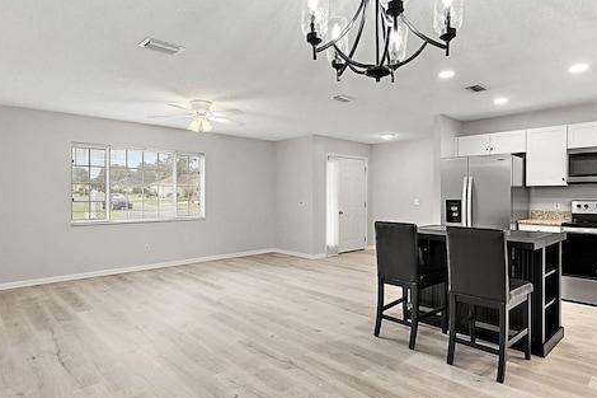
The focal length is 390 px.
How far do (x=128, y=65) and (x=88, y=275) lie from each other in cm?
381

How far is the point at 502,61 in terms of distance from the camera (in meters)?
3.51

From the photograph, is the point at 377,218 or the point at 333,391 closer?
the point at 333,391

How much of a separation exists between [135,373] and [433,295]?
273 cm

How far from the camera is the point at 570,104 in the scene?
4.98 m

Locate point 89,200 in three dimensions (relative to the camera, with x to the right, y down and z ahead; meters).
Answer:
(-3.33, 0.02, 6.27)

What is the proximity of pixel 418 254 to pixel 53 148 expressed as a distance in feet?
17.8

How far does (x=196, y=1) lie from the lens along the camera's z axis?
2.53 meters

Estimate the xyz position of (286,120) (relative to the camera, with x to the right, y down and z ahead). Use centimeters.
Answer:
(-19, -128, 632)

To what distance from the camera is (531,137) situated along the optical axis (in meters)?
5.13

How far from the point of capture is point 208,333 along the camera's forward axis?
3.63m

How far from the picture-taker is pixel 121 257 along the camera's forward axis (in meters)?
6.53

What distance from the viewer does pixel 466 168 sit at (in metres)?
5.35

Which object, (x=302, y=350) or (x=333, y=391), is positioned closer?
(x=333, y=391)

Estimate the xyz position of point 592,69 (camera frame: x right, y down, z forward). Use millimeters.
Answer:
(2815, -1240, 3647)

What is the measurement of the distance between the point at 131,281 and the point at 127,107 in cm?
253

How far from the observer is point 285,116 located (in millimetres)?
6032

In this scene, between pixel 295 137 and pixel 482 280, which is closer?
pixel 482 280

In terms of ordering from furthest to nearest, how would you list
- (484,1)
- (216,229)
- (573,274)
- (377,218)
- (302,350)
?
1. (377,218)
2. (216,229)
3. (573,274)
4. (302,350)
5. (484,1)

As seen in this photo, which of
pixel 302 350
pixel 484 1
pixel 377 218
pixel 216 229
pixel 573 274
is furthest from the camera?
pixel 377 218

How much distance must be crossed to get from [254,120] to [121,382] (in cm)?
443

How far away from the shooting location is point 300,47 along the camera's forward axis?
10.7 ft

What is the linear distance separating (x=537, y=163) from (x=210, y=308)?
456cm
